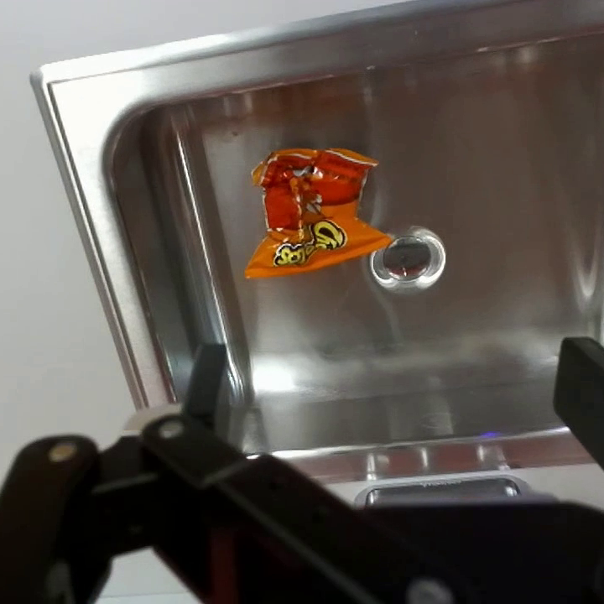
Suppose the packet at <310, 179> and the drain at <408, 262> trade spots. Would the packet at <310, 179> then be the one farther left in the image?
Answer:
No
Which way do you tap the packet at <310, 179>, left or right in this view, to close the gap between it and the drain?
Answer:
Right
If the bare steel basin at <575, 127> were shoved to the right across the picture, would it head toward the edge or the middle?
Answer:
The edge
